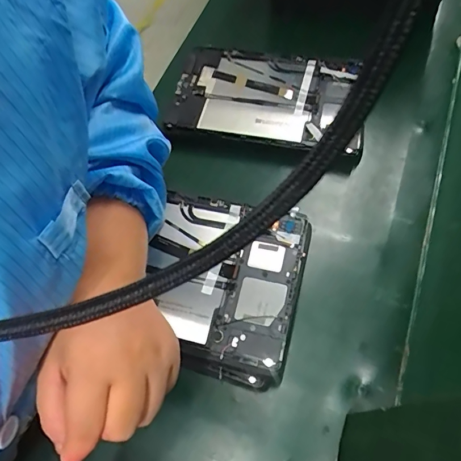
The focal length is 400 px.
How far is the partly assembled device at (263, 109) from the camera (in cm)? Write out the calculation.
Endpoints: (174, 93), (364, 132)
Physical size ≈ 24.5 cm
Size in pixels = √((364 - 174)² + (132 - 93)²) = 194 px
Depth = focal length · physical size / size in pixels = 400 · 24.5 / 194 = 50.5 cm
